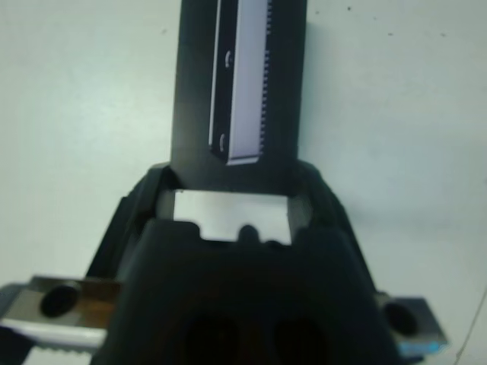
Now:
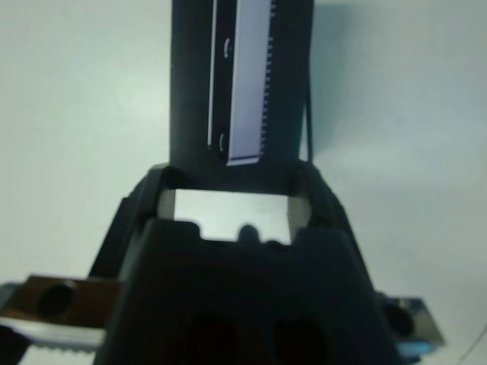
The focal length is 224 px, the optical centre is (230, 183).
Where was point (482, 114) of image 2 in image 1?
[447, 157]
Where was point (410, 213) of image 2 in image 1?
[379, 248]
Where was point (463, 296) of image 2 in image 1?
hidden
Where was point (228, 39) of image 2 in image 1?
moved
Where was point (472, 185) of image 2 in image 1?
[436, 225]
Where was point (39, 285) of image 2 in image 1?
on the gripper
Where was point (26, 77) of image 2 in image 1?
out of view
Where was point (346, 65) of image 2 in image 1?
[332, 89]
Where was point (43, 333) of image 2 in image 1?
on the gripper
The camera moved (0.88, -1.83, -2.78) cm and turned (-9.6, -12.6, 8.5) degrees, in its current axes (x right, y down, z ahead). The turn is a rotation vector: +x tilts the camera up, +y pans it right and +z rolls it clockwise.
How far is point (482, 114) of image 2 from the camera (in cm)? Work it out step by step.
In image 1: (447, 157)
Lens distortion: too large to triangulate
Depth by eye ≈ 13.3 cm
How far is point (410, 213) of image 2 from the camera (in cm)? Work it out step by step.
In image 1: (379, 248)
Lens distortion: small
Corrected for the turn = (379, 248) rotated by (9.6, 12.6, -8.5) degrees = (465, 187)
Shift in x = 465 - 410 = 55 px
Pixels from centre = 465 - 230 = 235 px
Depth = (focal length × move right - pixels from centre × move ahead) / shift = (224 × 0.88 - 235 × (-2.78)) / 55 = (197.12 - (-653.3)) / 55 = 850.42 / 55 = 15.5 cm
